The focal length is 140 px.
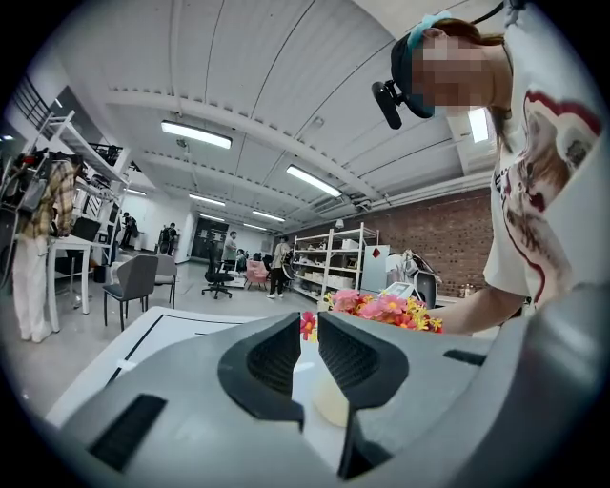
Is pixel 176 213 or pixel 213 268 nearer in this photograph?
pixel 213 268

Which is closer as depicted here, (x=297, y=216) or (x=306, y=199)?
(x=306, y=199)

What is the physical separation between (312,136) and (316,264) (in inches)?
123.64

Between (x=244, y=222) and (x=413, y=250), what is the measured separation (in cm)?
575.6

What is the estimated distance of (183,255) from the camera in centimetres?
479.4

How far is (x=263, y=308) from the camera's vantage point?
2.75 meters

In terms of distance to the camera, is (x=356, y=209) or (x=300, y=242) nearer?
(x=356, y=209)

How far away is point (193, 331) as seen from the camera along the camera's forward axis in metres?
0.27

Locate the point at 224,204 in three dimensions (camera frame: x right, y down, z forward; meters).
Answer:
(-2.815, -1.303, 4.451)

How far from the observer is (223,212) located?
5.27 m

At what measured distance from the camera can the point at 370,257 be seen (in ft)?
8.89

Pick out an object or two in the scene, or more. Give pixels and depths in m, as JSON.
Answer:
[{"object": "bouquet", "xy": [382, 311], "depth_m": 0.138}]

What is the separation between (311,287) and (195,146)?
488.7 centimetres

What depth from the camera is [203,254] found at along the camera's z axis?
5.22 m

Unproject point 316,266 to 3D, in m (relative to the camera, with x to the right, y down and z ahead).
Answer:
(0.279, 0.675, 4.025)

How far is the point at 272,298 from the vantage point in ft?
11.77

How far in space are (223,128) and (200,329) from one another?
9.618 feet

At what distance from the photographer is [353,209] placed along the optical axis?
3.77 meters
